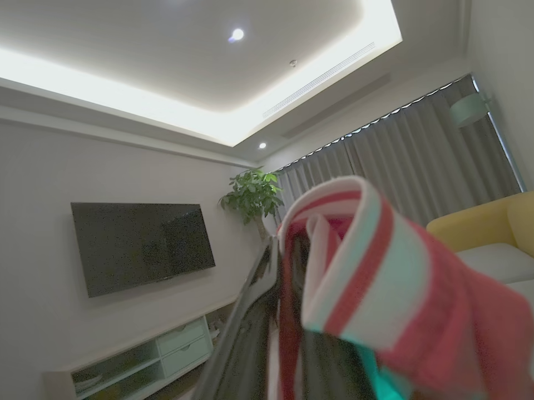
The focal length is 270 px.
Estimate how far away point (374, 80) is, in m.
3.098
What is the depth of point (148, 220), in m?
2.458
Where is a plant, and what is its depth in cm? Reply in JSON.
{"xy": [252, 199], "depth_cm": 347.9}
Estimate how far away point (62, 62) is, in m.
1.969
